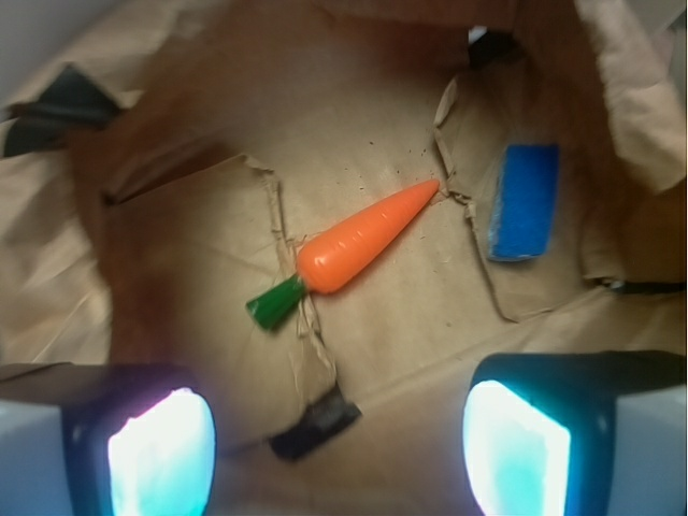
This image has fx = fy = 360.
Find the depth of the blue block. ~18.3 cm
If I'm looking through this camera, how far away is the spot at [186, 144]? ~20.6 cm
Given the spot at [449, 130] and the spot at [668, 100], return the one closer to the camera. The spot at [668, 100]
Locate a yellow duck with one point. I don't see a yellow duck.
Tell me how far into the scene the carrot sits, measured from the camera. ~18.5 cm
